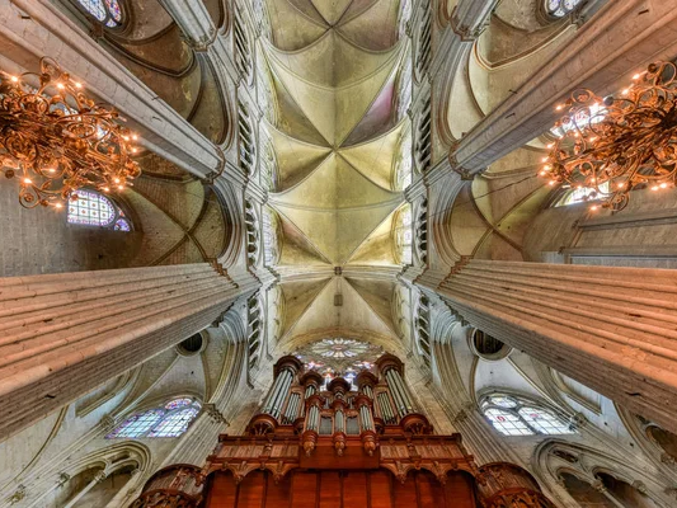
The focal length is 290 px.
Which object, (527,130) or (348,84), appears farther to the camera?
(348,84)

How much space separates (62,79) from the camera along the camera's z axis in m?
3.42

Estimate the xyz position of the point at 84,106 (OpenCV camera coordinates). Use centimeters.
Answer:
(-352, -205, 394)

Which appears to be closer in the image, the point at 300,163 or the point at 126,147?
the point at 126,147

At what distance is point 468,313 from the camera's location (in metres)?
6.96

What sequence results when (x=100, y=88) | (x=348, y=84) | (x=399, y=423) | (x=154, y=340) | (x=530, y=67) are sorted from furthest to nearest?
(x=348, y=84) → (x=530, y=67) → (x=399, y=423) → (x=154, y=340) → (x=100, y=88)

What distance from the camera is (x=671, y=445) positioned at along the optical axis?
7144 mm

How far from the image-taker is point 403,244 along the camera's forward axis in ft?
48.9

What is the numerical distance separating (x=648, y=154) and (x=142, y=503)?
29.3 feet

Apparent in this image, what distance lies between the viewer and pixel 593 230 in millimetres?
8685

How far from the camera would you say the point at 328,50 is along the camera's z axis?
13.8 meters

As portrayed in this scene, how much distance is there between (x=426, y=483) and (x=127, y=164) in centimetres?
754

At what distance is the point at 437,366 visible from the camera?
417 inches

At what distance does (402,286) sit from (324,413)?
7957 millimetres

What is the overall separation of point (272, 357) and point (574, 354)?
38.6ft

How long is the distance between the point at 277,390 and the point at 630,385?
7.74m

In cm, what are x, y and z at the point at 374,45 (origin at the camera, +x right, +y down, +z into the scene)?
(167, -988, 1365)

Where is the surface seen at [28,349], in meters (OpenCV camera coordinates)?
(-3.54, 1.09, 3.24)

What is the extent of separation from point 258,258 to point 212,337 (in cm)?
353

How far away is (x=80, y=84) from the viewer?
3546mm

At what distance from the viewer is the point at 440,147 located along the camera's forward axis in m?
9.34

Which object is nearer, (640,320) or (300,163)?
(640,320)

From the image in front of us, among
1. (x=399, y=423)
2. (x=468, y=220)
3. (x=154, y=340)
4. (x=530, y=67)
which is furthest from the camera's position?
(x=468, y=220)
